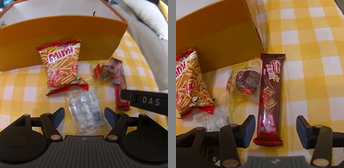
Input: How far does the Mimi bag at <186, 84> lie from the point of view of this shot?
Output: It's roughly 7.6 inches from the lens.
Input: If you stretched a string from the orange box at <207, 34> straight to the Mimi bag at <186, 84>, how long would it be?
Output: About 2.8 inches.
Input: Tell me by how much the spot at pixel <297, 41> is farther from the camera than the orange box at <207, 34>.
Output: Approximately 2.1 inches.
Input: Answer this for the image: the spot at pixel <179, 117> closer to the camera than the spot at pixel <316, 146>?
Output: No.
